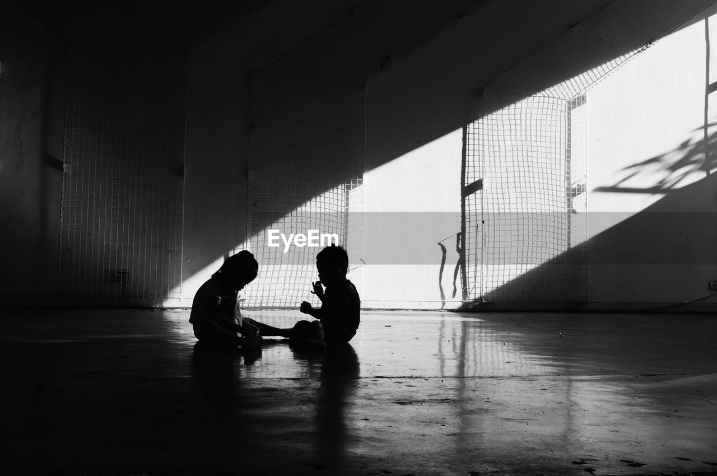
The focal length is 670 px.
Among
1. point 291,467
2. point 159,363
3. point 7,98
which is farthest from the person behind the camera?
point 7,98

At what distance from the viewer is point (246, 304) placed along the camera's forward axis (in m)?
7.57

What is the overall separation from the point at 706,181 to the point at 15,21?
27.8ft

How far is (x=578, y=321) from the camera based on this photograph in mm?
6699

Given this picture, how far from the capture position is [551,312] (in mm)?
7879

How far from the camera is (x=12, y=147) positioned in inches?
294

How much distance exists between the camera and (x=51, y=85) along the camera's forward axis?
297 inches

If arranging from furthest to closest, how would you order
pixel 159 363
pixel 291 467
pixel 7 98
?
pixel 7 98
pixel 159 363
pixel 291 467

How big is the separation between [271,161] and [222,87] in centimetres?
105

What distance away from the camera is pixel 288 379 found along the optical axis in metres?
2.74

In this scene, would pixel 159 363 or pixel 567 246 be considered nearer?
pixel 159 363

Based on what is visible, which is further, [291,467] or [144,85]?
[144,85]

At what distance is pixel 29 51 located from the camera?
755cm

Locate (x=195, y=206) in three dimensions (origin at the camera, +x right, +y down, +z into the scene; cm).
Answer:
(-188, -36, 770)

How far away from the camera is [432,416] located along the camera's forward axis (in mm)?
2064

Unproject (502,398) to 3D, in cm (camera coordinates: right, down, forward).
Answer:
(52, 58, 242)

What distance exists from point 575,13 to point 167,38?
496 cm

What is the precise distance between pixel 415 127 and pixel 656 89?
10.3ft

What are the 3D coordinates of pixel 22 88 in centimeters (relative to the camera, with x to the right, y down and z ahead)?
(-378, -168, 752)

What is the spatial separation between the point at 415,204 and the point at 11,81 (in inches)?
189

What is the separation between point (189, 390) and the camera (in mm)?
2455

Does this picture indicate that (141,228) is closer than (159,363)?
No

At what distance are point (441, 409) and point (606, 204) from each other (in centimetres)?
682
